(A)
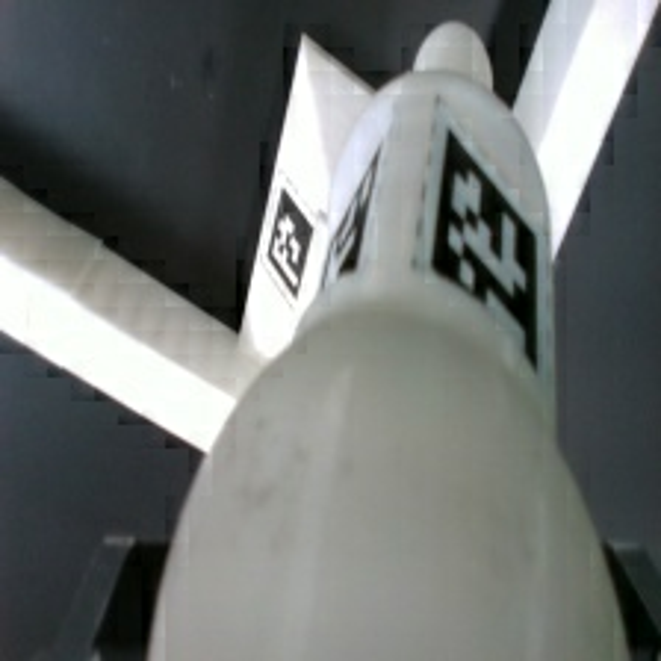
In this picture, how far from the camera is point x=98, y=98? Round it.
approximately 20 centimetres
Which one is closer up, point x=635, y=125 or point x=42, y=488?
point x=635, y=125
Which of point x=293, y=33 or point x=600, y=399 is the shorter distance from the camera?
point x=293, y=33
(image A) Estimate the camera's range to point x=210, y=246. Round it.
approximately 21 centimetres
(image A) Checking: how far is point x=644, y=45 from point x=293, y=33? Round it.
approximately 14 centimetres
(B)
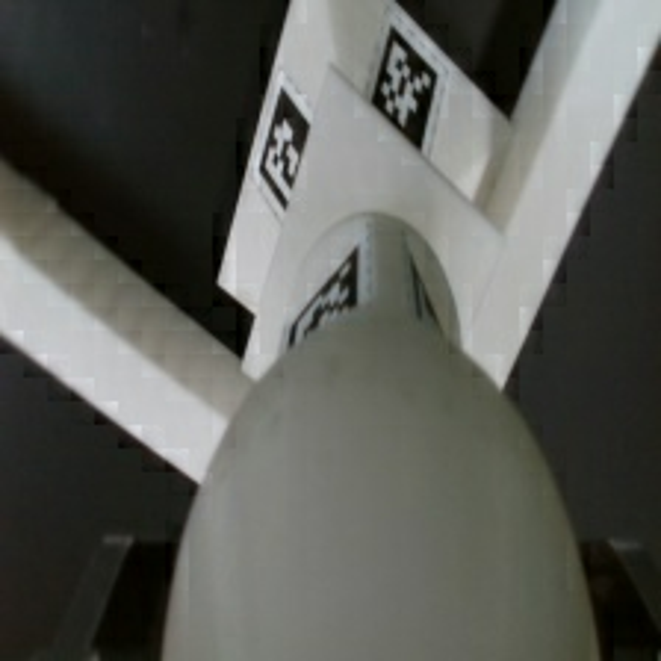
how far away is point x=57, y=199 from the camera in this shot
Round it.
approximately 19 centimetres
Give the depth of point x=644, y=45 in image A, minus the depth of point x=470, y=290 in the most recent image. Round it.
6 centimetres
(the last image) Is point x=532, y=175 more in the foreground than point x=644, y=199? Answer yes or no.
yes
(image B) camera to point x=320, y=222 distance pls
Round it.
approximately 13 centimetres
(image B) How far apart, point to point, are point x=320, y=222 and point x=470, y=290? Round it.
approximately 4 centimetres
